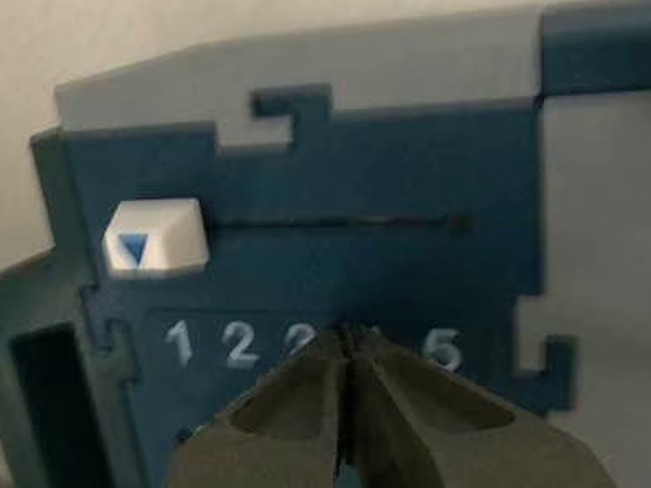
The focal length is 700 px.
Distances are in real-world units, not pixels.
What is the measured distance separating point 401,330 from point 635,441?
0.164 ft

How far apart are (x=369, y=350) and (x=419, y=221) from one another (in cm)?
2.8

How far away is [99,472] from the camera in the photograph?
20.4 cm

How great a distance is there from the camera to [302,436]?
87mm

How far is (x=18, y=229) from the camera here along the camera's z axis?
0.911ft

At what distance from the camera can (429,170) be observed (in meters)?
0.13

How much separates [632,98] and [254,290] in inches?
3.21

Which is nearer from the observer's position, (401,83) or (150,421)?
(401,83)

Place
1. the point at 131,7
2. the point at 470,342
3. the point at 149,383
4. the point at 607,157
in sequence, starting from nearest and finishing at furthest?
the point at 607,157 → the point at 470,342 → the point at 149,383 → the point at 131,7

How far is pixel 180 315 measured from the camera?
0.519 feet

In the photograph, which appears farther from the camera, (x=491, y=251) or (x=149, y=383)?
(x=149, y=383)

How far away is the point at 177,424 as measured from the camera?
17.1cm

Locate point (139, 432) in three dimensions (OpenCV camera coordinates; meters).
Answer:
(-0.047, 0.047, 0.176)

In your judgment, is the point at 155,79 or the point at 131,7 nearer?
the point at 155,79

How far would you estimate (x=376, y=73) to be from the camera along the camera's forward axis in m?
0.13

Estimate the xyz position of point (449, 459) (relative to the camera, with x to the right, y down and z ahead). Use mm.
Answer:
(14, 25, 82)

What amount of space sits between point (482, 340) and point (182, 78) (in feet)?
0.26

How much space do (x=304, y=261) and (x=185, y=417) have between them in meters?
0.06

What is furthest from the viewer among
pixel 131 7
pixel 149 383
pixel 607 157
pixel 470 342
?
pixel 131 7

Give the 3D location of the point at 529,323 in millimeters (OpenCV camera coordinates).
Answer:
(39, 15, 136)

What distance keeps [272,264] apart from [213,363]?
0.101ft

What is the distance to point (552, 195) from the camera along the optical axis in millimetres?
126

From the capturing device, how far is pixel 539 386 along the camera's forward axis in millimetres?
141
